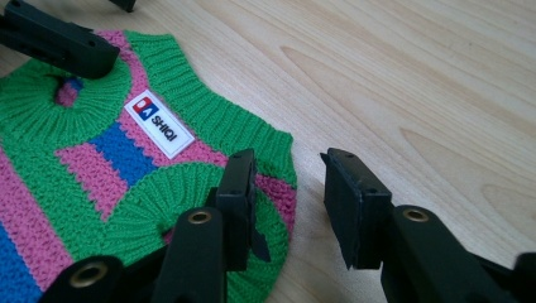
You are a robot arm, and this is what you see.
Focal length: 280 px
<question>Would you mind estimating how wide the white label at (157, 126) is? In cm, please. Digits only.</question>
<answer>1.5</answer>
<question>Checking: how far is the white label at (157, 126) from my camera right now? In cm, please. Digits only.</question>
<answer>12.4</answer>
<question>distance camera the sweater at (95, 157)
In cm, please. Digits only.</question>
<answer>12.0</answer>
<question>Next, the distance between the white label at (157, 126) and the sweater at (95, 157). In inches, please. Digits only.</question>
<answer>1.2</answer>
